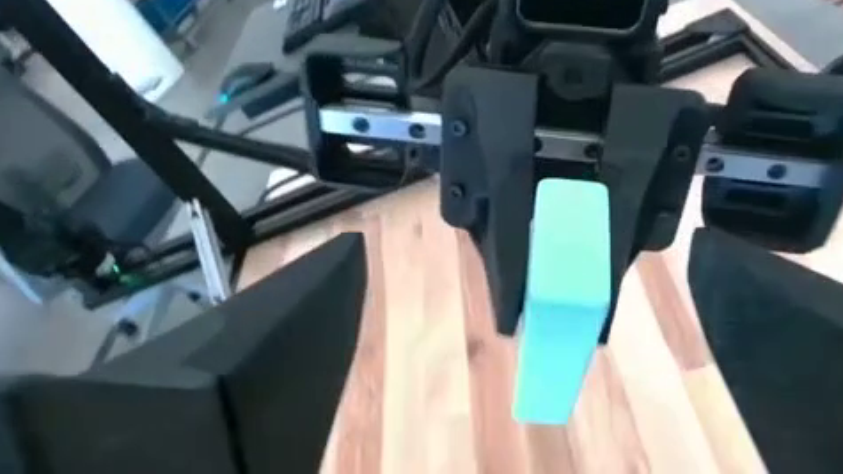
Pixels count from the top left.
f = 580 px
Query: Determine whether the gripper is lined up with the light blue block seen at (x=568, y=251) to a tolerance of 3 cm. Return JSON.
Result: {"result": true}
